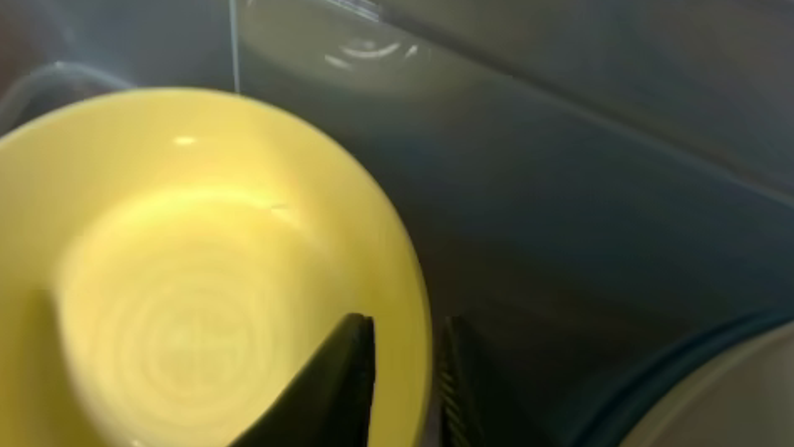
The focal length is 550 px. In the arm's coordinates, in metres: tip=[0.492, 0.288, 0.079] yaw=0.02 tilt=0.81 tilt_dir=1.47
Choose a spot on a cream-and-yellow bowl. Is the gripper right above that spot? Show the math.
Cream-and-yellow bowl: pixel (124, 272)
Where the gripper would land: (369, 364)
Error right in the image ≈ -0.059 m
Error up in the image ≈ 0.018 m
Image right, in the arm's axes = (cos(yaw), sin(yaw)) = (cos(0.02), sin(0.02)) = (1.000, 0.020)
Image up, in the arm's axes = (-sin(yaw), cos(yaw)) = (-0.020, 1.000)
Move = error right × image right + error up × image up = -0.059 × (1.000, 0.020) + 0.018 × (-0.020, 1.000) = (-0.059, 0.017) m
New position = tip + move = (0.492, 0.288) + (-0.059, 0.017) = (0.433, 0.305) m
Length of the move = √((-0.059)² + 0.017²) = 0.061 m
Lined up (within 0.02 m)? 0.061 ≥ 0.02, so no
